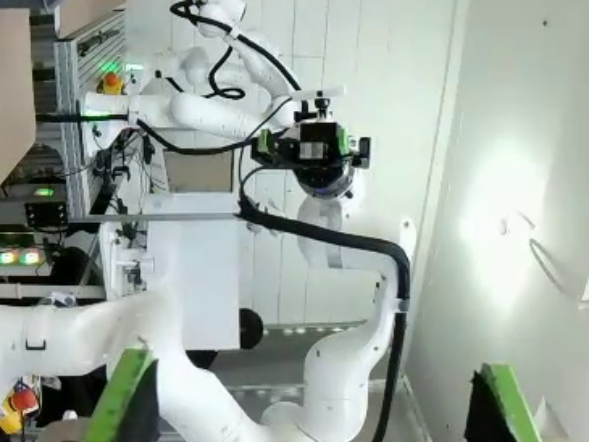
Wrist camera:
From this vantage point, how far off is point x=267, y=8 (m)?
Approx. 2.654 metres.
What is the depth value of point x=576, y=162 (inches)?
Approx. 81.2 inches.
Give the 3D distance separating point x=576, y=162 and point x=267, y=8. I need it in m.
Approx. 1.558 metres.
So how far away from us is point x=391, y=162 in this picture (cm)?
Approx. 315.4 centimetres.
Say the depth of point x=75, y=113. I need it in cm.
Approx. 169.3 centimetres.
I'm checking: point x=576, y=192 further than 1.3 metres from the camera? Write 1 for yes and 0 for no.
1
